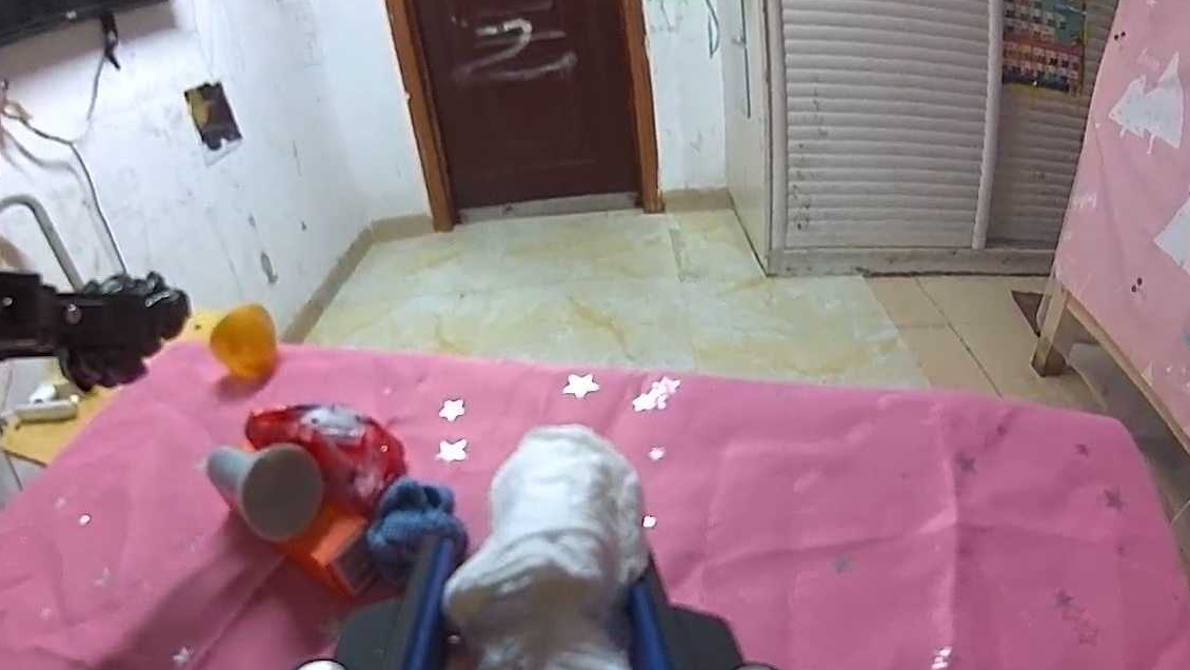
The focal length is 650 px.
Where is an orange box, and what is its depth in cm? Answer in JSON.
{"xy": [326, 550], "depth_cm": 21.3}
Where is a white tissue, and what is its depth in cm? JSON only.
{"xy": [532, 607], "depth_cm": 9.8}
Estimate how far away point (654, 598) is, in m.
0.099
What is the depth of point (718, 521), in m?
0.228
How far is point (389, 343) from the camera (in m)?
1.893
